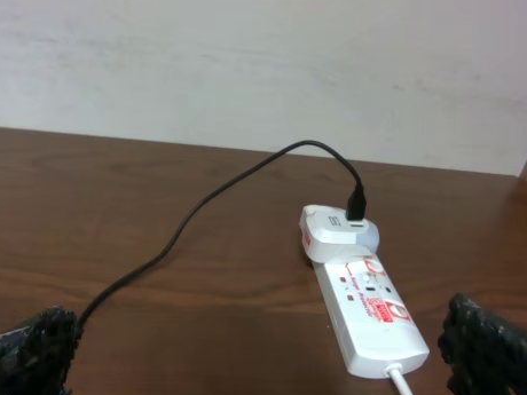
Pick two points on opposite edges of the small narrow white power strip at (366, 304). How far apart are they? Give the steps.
True size: about 6.4 cm
Opposite edges: (331, 320), (397, 292)
Apparent size = sqrt((397 - 331)^2 + (320 - 292)^2) = 72 px
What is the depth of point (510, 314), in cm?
35.3
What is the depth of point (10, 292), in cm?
30.8
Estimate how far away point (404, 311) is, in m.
0.31
